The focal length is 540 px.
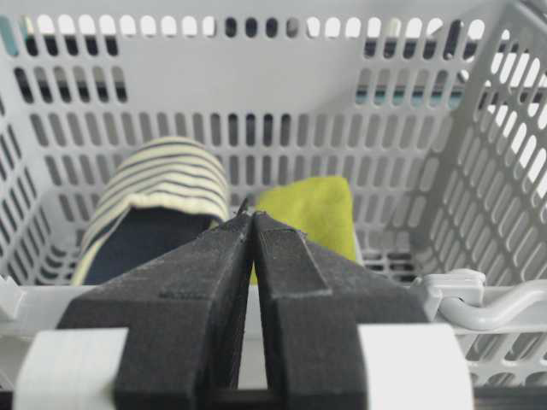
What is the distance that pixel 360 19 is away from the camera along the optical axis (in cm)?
37.6
